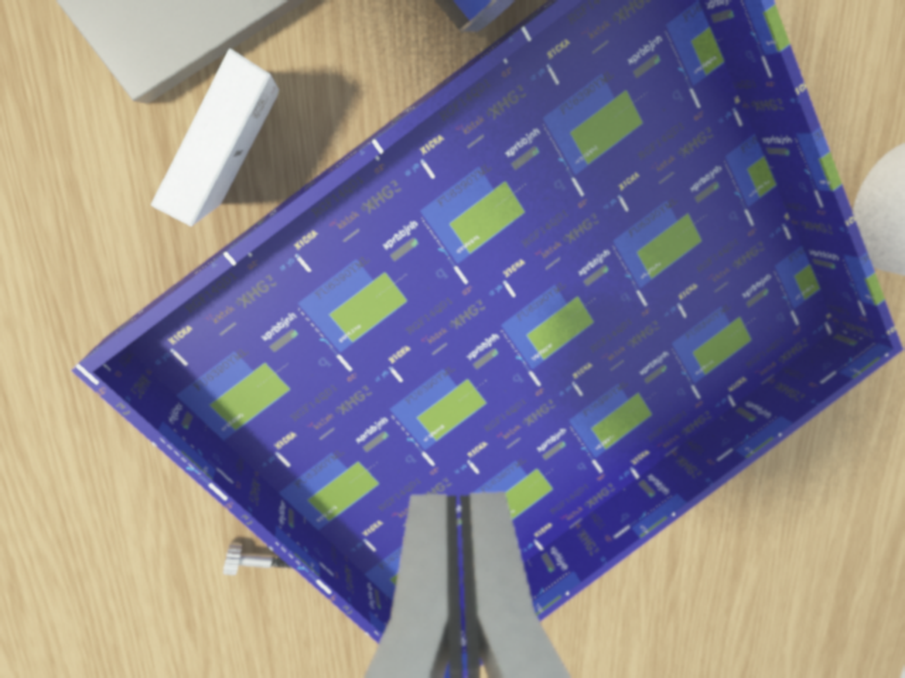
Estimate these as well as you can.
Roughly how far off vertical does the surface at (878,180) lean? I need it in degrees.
approx. 0 deg

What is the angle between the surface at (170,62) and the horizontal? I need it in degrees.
approx. 0 deg

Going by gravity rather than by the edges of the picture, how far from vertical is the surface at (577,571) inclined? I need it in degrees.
approx. 0 deg

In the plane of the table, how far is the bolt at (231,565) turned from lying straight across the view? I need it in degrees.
approx. 16 deg

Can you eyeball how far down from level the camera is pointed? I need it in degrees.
approx. 68 deg

